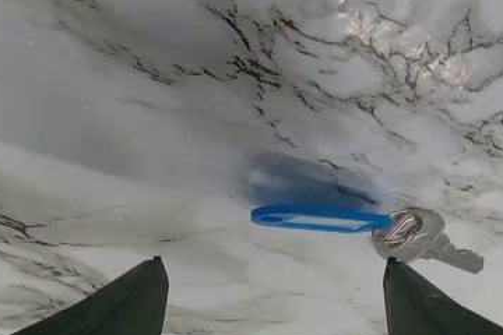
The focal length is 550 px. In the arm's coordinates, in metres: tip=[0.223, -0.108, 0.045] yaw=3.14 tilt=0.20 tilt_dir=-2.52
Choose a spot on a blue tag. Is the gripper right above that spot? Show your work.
Blue tag: at (303, 218)
Where the gripper would land: (261, 204)
Error right in the image ≈ 0.013 m
Error up in the image ≈ -0.009 m
Image right, in the arm's axes = (cos(yaw), sin(yaw)) = (cos(3.14), sin(3.14)) = (-1.000, 0.002)
Image up, in the arm's axes = (-sin(yaw), cos(yaw)) = (-0.002, -1.000)
Move = error right * image right + error up * image up = 0.013 * (-1.000, 0.002) + (-0.009) * (-0.002, -1.000) = (-0.013, 0.009) m
New position = tip + move = (0.223, -0.108) + (-0.013, 0.009) = (0.210, -0.099) m
Distance to move = sqrt((-0.013)^2 + 0.009^2) = 0.016 m
Lined up (within 0.02 m)? 0.016 < 0.02, so yes
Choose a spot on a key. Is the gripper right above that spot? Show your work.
Key: at (415, 236)
Where the gripper would land: (261, 204)
Error right in the image ≈ 0.055 m
Error up in the image ≈ -0.030 m
Image right, in the arm's axes = (cos(yaw), sin(yaw)) = (cos(3.14), sin(3.14)) = (-1.000, 0.002)
Image up, in the arm's axes = (-sin(yaw), cos(yaw)) = (-0.002, -1.000)
Move = error right * image right + error up * image up = 0.055 * (-1.000, 0.002) + (-0.030) * (-0.002, -1.000) = (-0.055, 0.030) m
New position = tip + move = (0.223, -0.108) + (-0.055, 0.030) = (0.168, -0.078) m
Distance to move = sqrt((-0.055)^2 + 0.030^2) = 0.063 m
Lined up (within 0.02 m)? 0.063 >= 0.02, so no
